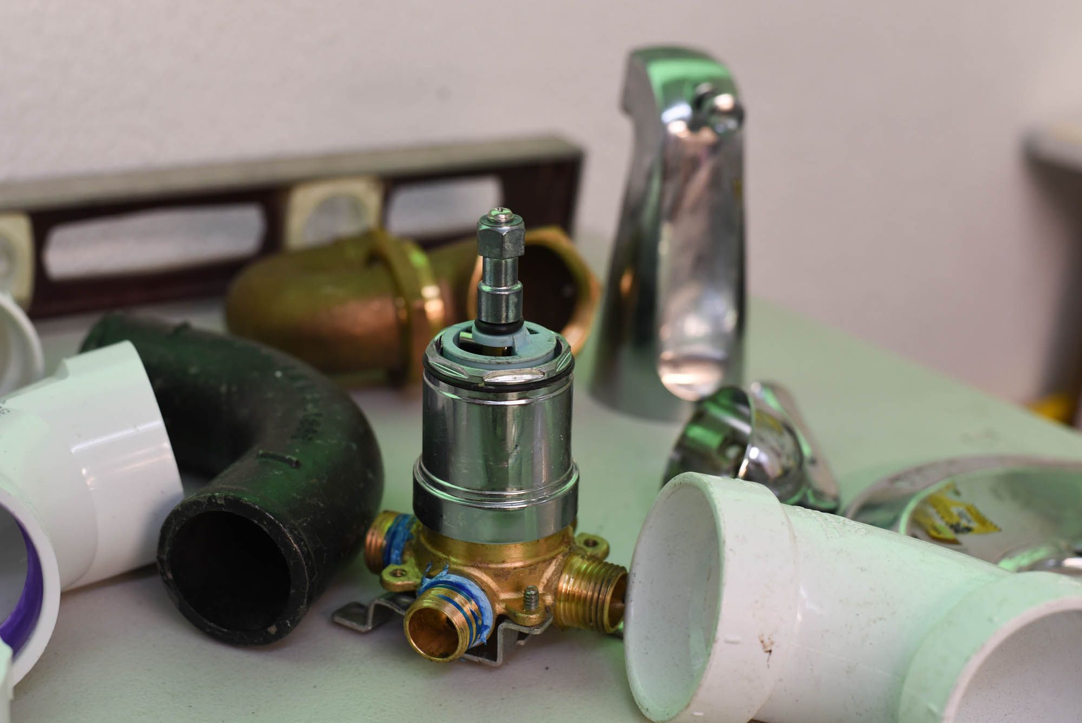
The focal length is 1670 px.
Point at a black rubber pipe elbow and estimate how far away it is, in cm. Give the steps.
Pixel: (254, 480)
Endpoints: (209, 333), (296, 623)
Apparent size = √((296 − 209)² + (623 − 333)²) = 303 px
Real size ≈ 9.4 cm
Distance from the camera = focal length × real size / apparent size = 1670 × 9.4 / 303 = 51.8 cm
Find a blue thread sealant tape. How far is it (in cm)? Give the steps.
Pixel: (469, 593)
Endpoints: (439, 573), (491, 631)
Apparent size = √((491 − 439)² + (631 − 573)²) = 78 px
Real size ≈ 2.3 cm
Distance from the camera = focal length × real size / apparent size = 1670 × 2.3 / 78 = 49.2 cm
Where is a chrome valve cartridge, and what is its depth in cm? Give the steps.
Pixel: (497, 414)
Endpoints: (494, 544), (501, 209)
Apparent size = √((501 − 494)² + (544 − 209)²) = 335 px
Real size ≈ 9.7 cm
Distance from the camera = focal length × real size / apparent size = 1670 × 9.7 / 335 = 48.4 cm
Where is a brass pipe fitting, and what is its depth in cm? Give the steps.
Pixel: (394, 298)
Endpoints: (225, 314), (595, 281)
Apparent size = √((595 − 225)² + (314 − 281)²) = 371 px
Real size ≈ 14.7 cm
Distance from the camera = focal length × real size / apparent size = 1670 × 14.7 / 371 = 66.2 cm
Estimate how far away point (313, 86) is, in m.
0.820
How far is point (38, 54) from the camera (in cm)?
73.6
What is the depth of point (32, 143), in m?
0.749
